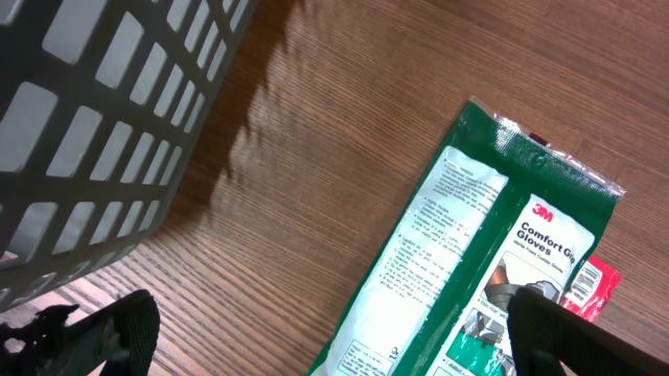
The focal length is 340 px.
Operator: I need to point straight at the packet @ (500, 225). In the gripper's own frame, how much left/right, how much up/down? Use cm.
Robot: 12.0 centimetres right / 6.0 centimetres down
